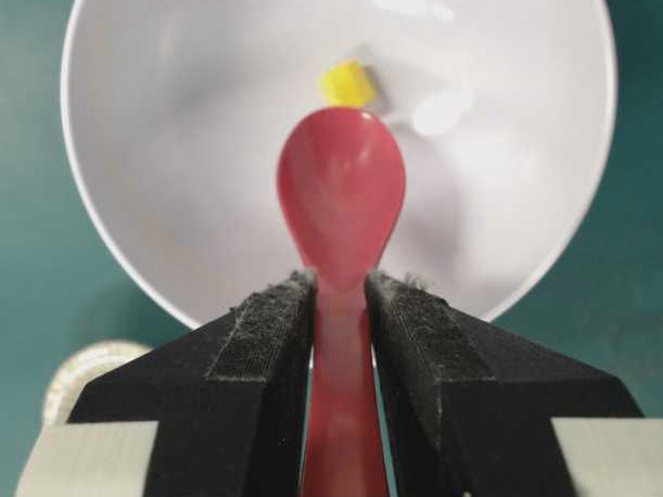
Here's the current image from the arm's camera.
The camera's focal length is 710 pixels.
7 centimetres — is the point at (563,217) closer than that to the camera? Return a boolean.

False

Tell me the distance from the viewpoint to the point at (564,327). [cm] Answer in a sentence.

The point at (564,327) sits 25.9 centimetres from the camera.

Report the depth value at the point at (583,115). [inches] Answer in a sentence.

Relative to the camera, the point at (583,115) sits at a depth of 7.3 inches.

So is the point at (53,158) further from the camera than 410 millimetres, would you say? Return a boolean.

False

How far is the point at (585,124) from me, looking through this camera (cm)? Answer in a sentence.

The distance between the lens and the point at (585,124) is 18.5 centimetres.

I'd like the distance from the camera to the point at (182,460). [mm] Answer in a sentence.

The range from the camera to the point at (182,460) is 72 millimetres.

